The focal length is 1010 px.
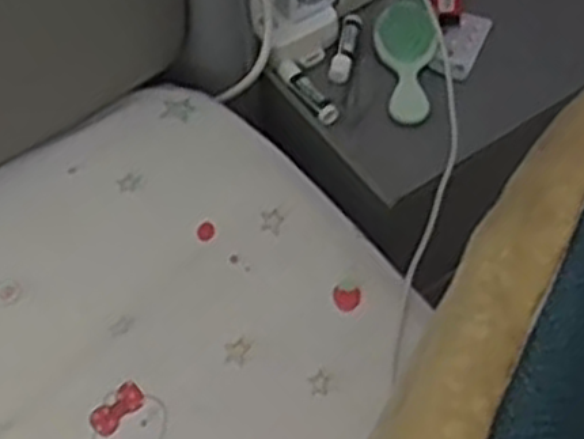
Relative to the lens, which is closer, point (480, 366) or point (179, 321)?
point (480, 366)

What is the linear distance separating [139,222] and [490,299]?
0.40m

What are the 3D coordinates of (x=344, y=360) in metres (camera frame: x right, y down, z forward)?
(0.033, 0.088, 0.643)

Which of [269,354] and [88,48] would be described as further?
[88,48]

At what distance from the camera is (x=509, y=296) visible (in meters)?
0.35

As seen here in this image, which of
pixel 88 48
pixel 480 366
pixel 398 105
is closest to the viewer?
pixel 480 366

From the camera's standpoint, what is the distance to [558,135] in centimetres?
43.7

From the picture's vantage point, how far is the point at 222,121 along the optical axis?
75.7 centimetres

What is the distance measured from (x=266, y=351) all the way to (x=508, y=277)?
310 mm

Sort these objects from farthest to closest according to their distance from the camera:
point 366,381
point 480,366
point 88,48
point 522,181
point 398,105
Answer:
point 398,105 → point 88,48 → point 366,381 → point 522,181 → point 480,366

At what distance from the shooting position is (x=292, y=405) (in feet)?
2.08

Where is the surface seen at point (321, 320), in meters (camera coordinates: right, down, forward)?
(0.019, 0.064, 0.660)

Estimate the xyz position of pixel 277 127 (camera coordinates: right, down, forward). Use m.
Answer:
(-0.011, -0.075, 0.829)

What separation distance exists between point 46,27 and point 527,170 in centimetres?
40.5

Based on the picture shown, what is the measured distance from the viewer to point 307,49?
841 millimetres

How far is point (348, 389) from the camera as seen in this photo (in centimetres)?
63.5

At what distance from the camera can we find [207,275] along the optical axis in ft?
2.23

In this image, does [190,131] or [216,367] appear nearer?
[216,367]

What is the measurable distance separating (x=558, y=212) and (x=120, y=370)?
0.35 metres

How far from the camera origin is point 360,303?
668 millimetres

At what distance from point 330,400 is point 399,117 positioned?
262mm

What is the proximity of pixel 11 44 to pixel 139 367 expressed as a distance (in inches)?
9.53

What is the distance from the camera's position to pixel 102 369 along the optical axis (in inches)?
25.51
